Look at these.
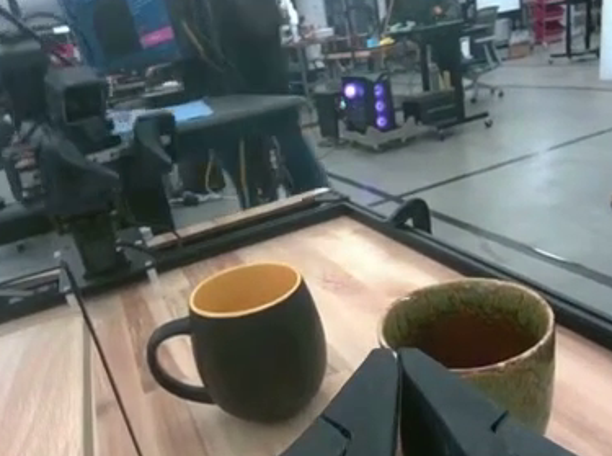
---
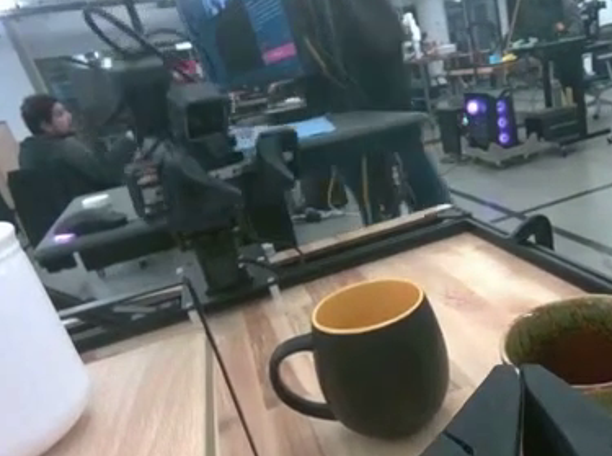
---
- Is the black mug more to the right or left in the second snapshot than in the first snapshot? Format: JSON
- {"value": "right"}
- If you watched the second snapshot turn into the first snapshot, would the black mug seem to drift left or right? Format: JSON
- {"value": "left"}
